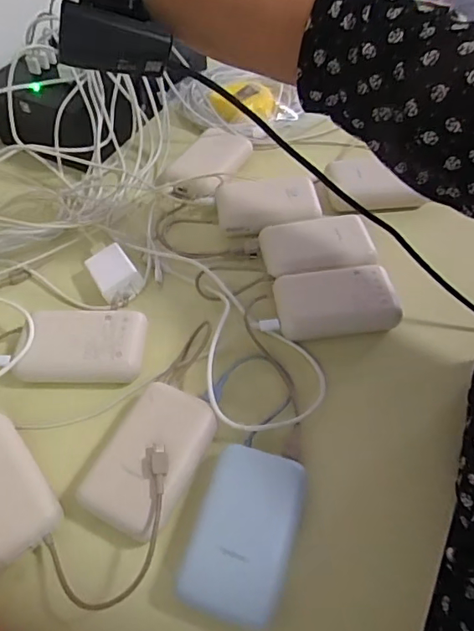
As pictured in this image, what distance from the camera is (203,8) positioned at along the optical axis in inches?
12.63

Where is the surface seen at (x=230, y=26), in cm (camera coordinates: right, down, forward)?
(-0.4, -19.3, 33.0)

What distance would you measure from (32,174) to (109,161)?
3.52 inches

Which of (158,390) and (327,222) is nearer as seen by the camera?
(158,390)

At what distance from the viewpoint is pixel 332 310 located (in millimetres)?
417

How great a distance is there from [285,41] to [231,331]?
0.225 meters

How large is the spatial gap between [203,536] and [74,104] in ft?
1.427

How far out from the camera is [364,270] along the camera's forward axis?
436 mm

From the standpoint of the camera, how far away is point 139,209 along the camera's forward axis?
523mm

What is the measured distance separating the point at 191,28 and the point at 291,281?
0.209 meters

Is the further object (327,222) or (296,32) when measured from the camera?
(327,222)

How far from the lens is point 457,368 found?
40.5cm

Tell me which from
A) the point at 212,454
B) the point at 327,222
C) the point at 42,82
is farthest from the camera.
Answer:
the point at 42,82

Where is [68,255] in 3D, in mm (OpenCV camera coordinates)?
(-166, -59, 485)

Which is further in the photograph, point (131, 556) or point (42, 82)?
point (42, 82)

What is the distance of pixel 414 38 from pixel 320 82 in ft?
0.235

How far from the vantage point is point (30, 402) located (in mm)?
395

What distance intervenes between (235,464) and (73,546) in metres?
0.120

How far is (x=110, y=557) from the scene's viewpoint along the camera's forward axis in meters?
0.327

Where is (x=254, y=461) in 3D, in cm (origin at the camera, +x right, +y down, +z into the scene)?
(1.2, 10.1, 34.2)

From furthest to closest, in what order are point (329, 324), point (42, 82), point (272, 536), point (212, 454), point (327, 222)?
point (42, 82) → point (327, 222) → point (329, 324) → point (212, 454) → point (272, 536)

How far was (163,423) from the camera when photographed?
354mm

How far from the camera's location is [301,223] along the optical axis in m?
0.476
